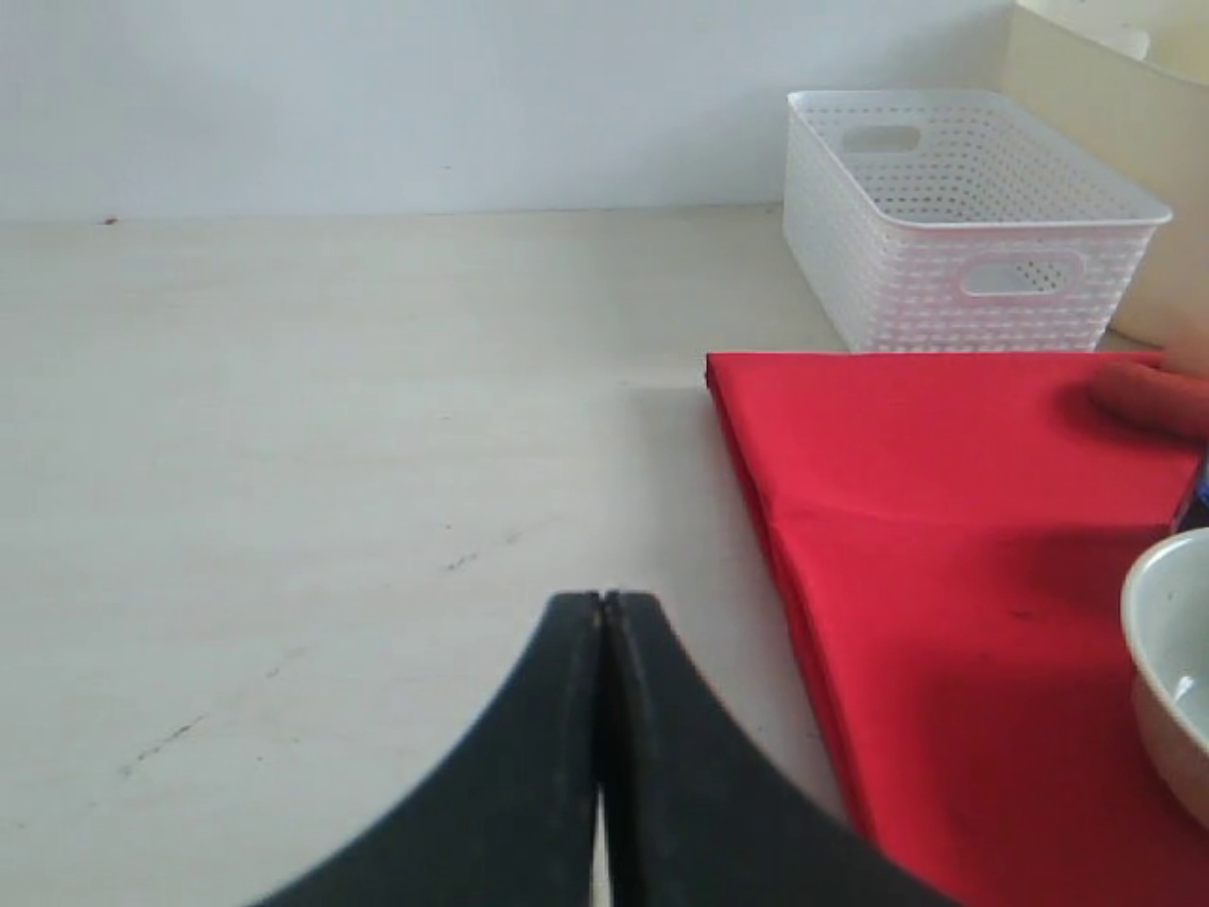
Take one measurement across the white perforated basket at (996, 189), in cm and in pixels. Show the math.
True size ≈ 22.5 cm
Opposite edges: (784, 221), (1166, 221)
Size in the image = 1166 − 784 = 382 px
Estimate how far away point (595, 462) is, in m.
0.436
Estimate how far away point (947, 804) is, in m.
0.281
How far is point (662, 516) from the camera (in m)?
0.405
